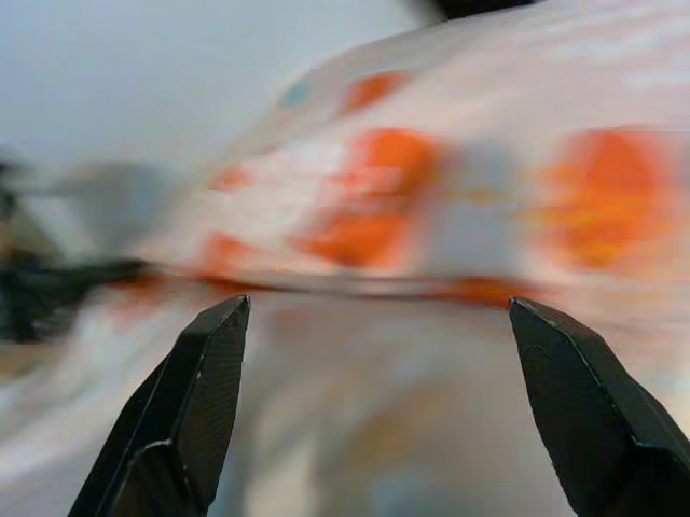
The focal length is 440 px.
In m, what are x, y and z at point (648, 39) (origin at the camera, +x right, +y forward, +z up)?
(0.135, 0.194, 0.095)

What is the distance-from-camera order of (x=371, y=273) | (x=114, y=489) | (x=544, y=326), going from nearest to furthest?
(x=114, y=489) → (x=544, y=326) → (x=371, y=273)

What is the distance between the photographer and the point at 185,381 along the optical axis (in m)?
0.074

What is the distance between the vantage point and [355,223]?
8.01 inches

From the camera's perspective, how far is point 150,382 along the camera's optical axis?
0.076 meters

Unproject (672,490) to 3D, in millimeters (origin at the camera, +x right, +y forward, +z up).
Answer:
(47, 63, -34)

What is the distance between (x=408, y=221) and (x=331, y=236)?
3.9cm

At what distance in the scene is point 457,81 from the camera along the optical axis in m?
0.215

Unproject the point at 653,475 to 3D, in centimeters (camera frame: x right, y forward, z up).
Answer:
(4.5, 6.4, -3.2)

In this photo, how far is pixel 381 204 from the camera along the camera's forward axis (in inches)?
7.90

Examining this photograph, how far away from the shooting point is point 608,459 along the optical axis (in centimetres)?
7.1

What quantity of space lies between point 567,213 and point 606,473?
0.382ft

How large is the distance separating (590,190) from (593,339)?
10.5 cm

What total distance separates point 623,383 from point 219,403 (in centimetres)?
7.2

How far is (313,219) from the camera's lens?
0.715 feet

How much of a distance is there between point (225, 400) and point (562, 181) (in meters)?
0.148

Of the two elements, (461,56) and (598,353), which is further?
(461,56)

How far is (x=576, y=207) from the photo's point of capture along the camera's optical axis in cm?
16.7

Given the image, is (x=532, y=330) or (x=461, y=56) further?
(x=461, y=56)

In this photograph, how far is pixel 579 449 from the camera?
0.079 m

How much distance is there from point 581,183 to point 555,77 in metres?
0.059

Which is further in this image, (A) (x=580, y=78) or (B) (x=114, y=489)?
(A) (x=580, y=78)

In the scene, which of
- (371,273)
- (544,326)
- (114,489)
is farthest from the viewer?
(371,273)
